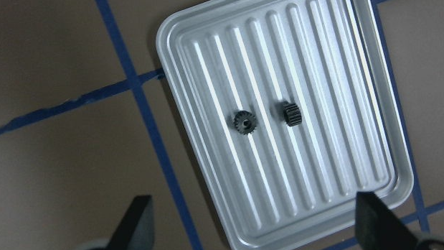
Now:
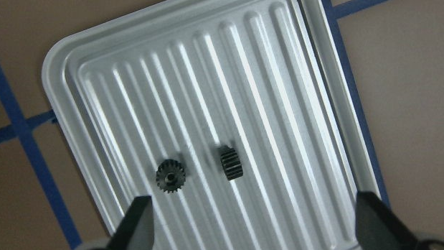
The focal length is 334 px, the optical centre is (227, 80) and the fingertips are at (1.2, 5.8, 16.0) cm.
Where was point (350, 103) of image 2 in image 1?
[386, 70]
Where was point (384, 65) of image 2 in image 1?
[412, 42]
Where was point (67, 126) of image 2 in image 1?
[172, 81]
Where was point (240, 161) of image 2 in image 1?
[299, 111]
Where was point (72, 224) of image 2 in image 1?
[167, 159]
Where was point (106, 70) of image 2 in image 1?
[199, 39]
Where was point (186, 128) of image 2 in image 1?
[257, 86]
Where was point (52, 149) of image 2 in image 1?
[156, 100]
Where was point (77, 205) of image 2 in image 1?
[172, 143]
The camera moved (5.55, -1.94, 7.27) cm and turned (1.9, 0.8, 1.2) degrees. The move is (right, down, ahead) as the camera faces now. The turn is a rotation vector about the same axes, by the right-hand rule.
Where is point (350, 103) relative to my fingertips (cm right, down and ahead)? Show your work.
In image 1: (386, 70)
Lens distortion: small
With the camera's turn undone = (386, 70) rotated by (-1.9, -0.8, -1.2) degrees = (380, 78)
Parallax in x = 380 - 350 = 30 px
Pixels from centre = 380 - 227 = 153 px
Depth = (focal length × move right - pixels from centre × move ahead) / parallax = (334 × 5.55 - 153 × 7.27) / 30 = (1853.7 - 1112.31) / 30 = 741.39 / 30 = 24.7 cm
Right of the camera = (x - centre x) × depth / focal length = (350 - 227) × 24.7 / 334 = 9.1 cm
Down from the camera = (y - centre y) × depth / focal length = (103 - 80) × 24.7 / 334 = 1.7 cm
Offset = (right, down, depth) - fingertips = (9.1, 1.7, 24.7) - (1.2, 5.8, 16.0) = (7.9, -4.1, 8.7) cm
Between the fingers? no
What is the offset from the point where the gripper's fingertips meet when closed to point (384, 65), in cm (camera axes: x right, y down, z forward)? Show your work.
In image 1: (412, 42)
Lens distortion: small
With the camera's turn undone = (412, 42) rotated by (-1.9, -0.8, -1.2) degrees = (405, 50)
Parallax in x = 405 - 384 = 21 px
Pixels from centre = 405 - 227 = 178 px
Depth = (focal length × move right - pixels from centre × move ahead) / parallax = (334 × 5.55 - 178 × 7.27) / 21 = (1853.7 - 1294.06) / 21 = 559.64 / 21 = 26.6 cm
Right of the camera = (x - centre x) × depth / focal length = (384 - 227) × 26.6 / 334 = 12.5 cm
Down from the camera = (y - centre y) × depth / focal length = (65 - 80) × 26.6 / 334 = -1.2 cm
Offset = (right, down, depth) - fingertips = (12.5, -1.2, 26.6) - (1.2, 5.8, 16.0) = (11.3, -7.0, 10.6) cm
Between the fingers? no
